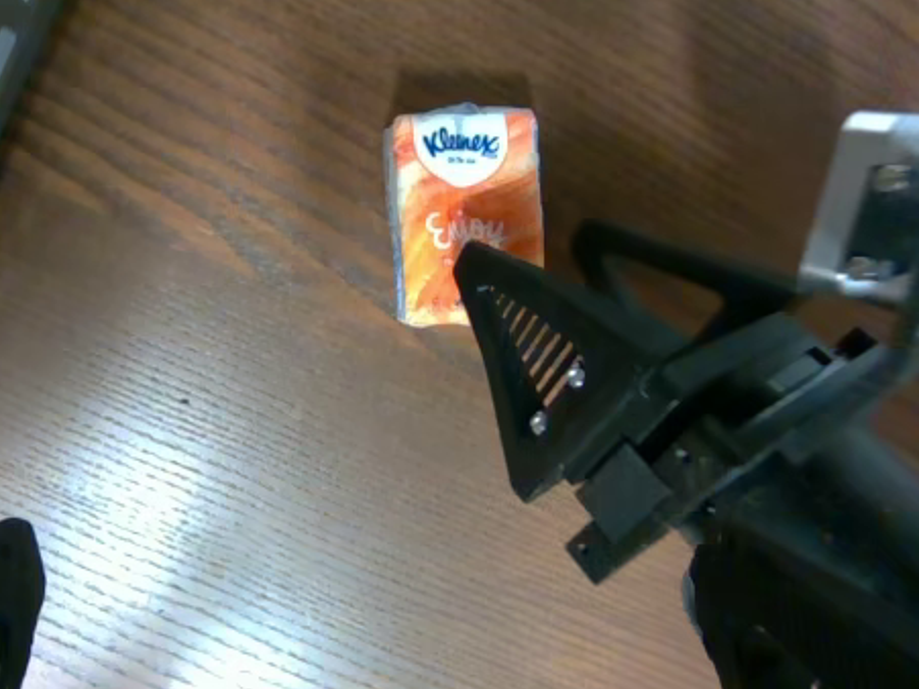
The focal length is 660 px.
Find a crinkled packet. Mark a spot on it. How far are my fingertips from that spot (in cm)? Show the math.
Where the fingertips would meet: pixel (356, 560), depth ≈ 9.5 cm
Crinkled packet: pixel (463, 149), depth ≈ 23.1 cm
Ahead = object depth − fingertip depth = 23.1 − 9.5 = 13.6 cm
Right of the fingertips ≈ 3.6 cm
Down from the fingertips ≈ -9.5 cm
Distance = √(ahead² + right² + down²) = √(13.6² + 3.6² + (-9.5)²) = 17.0 cm
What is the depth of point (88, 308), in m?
0.25
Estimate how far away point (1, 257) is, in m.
0.25
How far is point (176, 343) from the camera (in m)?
0.26
